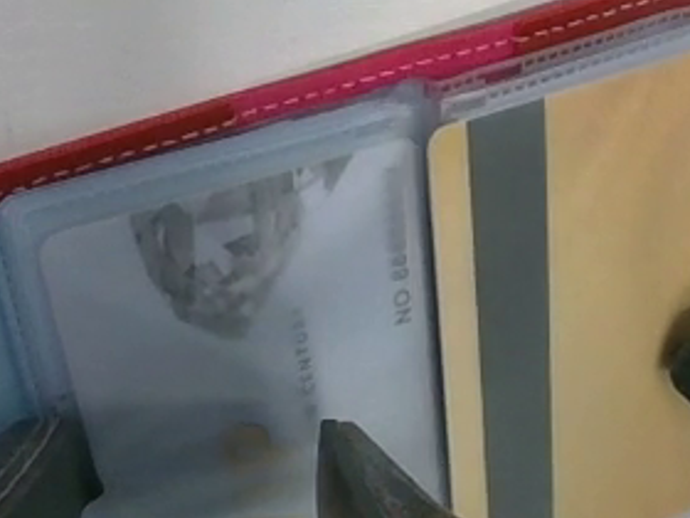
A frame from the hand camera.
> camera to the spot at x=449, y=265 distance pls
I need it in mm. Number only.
164
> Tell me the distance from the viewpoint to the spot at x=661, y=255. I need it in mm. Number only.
184
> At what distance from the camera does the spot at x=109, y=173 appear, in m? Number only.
0.138
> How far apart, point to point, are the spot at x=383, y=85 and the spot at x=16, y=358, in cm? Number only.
6.4
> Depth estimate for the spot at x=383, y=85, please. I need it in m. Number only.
0.155
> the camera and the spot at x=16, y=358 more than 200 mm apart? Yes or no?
No
